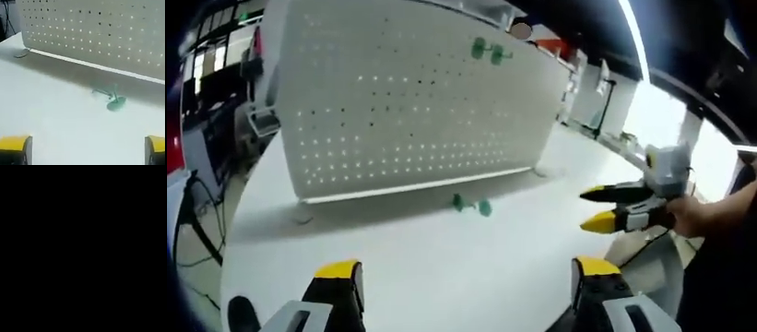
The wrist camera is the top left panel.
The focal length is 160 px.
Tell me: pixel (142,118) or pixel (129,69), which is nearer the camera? pixel (142,118)
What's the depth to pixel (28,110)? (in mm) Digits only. 323
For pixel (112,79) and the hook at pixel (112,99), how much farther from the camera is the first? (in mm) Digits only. 53
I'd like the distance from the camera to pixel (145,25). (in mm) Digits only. 304
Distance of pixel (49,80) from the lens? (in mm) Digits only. 403
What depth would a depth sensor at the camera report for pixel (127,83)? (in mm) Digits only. 376
